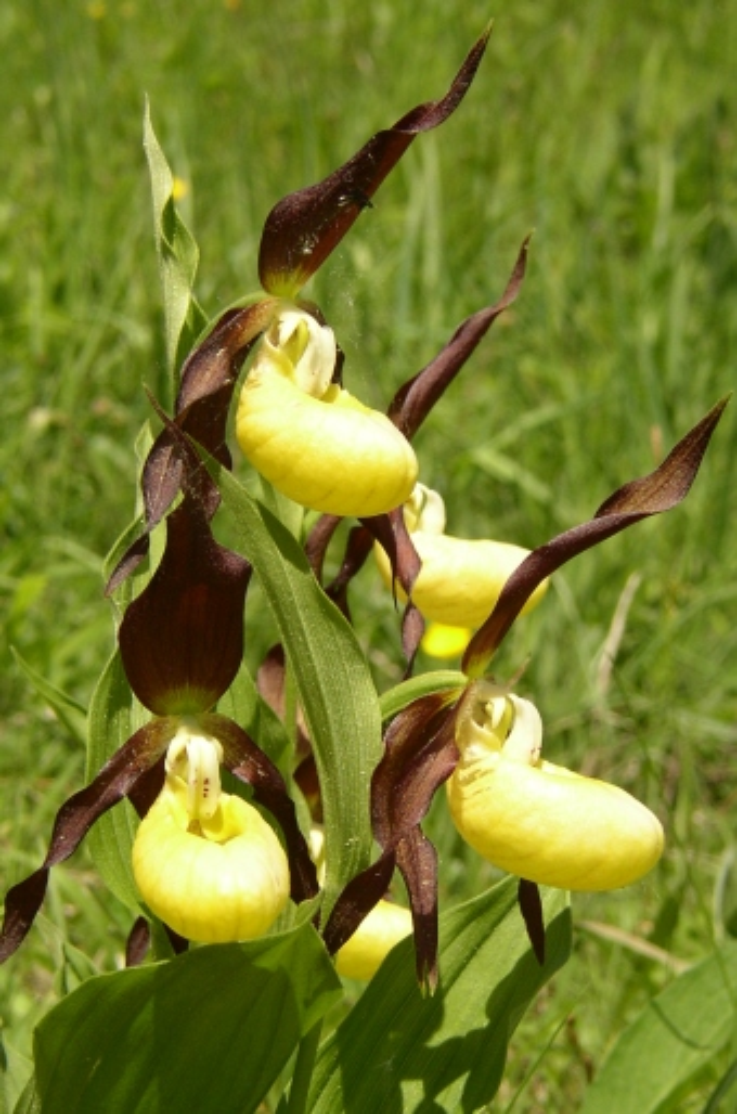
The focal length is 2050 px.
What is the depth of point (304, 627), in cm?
30.0
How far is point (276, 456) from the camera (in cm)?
30.4
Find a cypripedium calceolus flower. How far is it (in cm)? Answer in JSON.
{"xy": [508, 759], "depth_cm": 31.5}
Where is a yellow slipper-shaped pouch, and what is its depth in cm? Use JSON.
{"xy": [542, 805], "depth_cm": 30.0}
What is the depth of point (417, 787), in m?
0.318
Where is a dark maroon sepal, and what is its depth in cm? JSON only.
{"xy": [196, 419], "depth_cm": 31.9}
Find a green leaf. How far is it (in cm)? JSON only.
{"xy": [317, 683], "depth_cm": 30.2}
